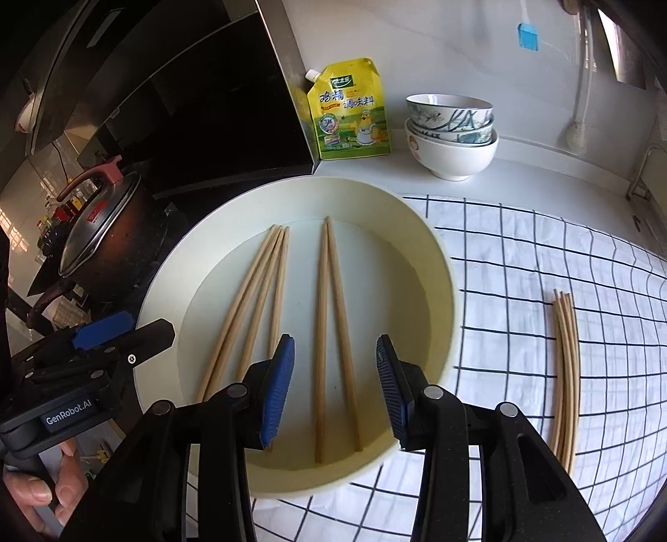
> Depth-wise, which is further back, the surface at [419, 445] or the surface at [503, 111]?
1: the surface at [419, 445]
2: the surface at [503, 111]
2
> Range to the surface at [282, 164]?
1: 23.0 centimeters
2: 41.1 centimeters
2
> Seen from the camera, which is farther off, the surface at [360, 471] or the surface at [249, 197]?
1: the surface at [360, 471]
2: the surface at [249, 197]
2
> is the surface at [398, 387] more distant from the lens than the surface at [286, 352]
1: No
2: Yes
1
